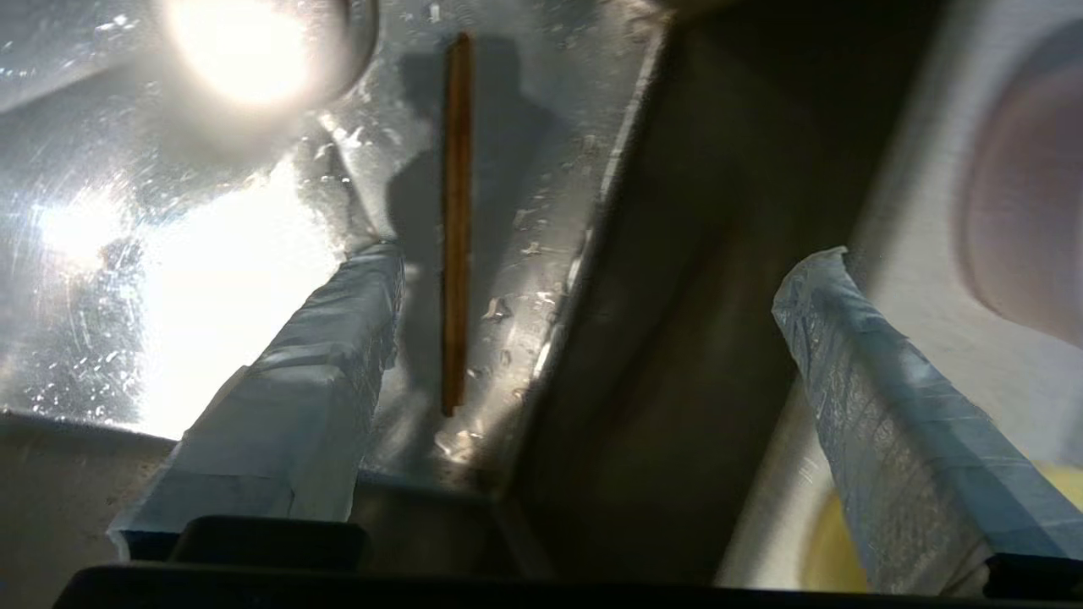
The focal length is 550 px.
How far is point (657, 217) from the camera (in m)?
0.333
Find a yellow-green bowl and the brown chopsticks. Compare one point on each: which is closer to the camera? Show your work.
Yellow-green bowl: pixel (825, 550), depth ≈ 21.3 cm
Brown chopsticks: pixel (457, 220), depth ≈ 35.9 cm
Compare the depths: 21.3 < 35.9
Closer: yellow-green bowl
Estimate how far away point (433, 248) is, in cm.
36.0
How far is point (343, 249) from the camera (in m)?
0.345
